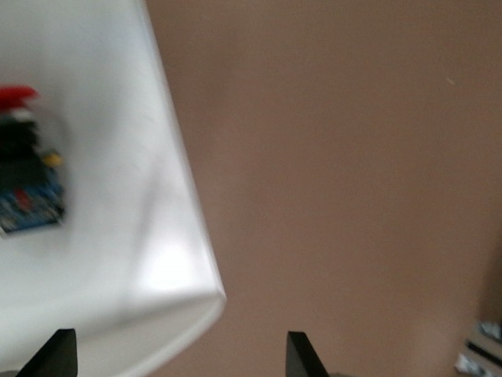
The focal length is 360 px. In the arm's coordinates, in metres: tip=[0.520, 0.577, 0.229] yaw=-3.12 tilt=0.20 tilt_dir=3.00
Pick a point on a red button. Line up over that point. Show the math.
Red button: at (13, 162)
Spot straight below the gripper: (164, 270)
Offset right in the image: about -0.092 m
Offset up in the image: about 0.081 m
Image right, in the arm's axes = (cos(yaw), sin(yaw)) = (cos(-3.12), sin(-3.12)) = (-1.000, -0.022)
Image up, in the arm's axes = (-sin(yaw), cos(yaw)) = (0.022, -1.000)
Move = offset right * image right + offset up * image up = -0.092 * (-1.000, -0.022) + 0.081 * (0.022, -1.000) = (0.094, -0.079) m
New position = tip + move = (0.520, 0.577) + (0.094, -0.079) = (0.614, 0.498) m
Length of the move = sqrt(0.094^2 + (-0.079)^2) = 0.123 m
Lined up to begin with (within 0.02 m)? 0.123 >= 0.02, so no
